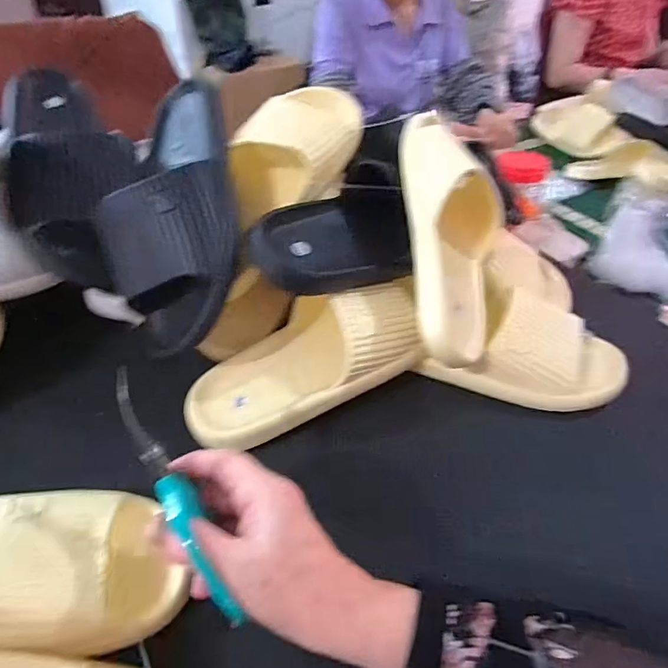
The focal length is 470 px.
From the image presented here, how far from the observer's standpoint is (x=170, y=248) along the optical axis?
37.5cm

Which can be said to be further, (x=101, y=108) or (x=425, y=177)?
(x=101, y=108)

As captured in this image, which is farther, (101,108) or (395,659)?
(101,108)

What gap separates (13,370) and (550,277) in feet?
1.81

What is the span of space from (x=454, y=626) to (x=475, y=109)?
1.29m

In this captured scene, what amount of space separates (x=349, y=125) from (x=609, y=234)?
620mm

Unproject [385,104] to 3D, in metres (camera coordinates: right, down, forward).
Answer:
(0.131, -0.581, 1.199)

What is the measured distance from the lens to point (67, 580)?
0.898 feet

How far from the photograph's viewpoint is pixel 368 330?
0.40m

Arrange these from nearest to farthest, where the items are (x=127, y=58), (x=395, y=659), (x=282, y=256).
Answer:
1. (x=395, y=659)
2. (x=282, y=256)
3. (x=127, y=58)

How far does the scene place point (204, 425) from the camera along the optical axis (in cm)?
39.2

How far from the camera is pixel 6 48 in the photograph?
3.557ft

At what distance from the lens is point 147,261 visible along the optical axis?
38.2 cm

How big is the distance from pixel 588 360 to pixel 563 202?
0.67 meters

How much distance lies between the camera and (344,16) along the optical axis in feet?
3.71

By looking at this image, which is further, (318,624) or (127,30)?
(127,30)

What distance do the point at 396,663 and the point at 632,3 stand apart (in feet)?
7.53

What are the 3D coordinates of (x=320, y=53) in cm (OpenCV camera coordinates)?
(-3.5, -71.0, 120.0)

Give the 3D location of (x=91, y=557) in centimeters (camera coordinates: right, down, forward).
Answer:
(-14.8, 13.6, 28.9)

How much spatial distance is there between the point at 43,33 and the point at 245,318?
1104 mm

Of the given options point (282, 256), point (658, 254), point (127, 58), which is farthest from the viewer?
point (127, 58)

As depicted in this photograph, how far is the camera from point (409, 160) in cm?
43.2

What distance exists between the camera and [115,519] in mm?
312
